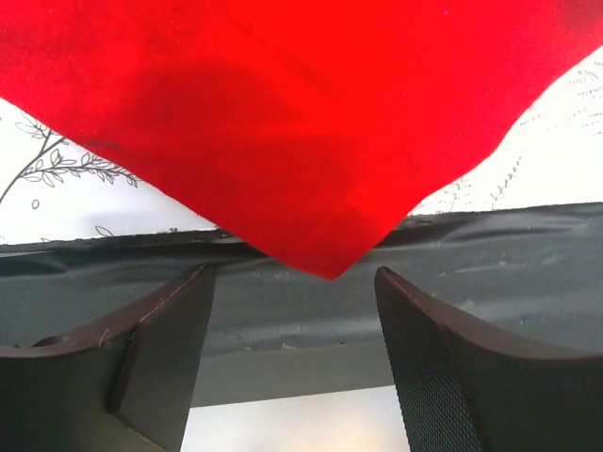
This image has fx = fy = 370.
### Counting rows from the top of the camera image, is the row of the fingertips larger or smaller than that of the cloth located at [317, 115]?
larger

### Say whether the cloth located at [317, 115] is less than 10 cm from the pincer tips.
yes

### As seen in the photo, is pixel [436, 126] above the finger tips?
yes

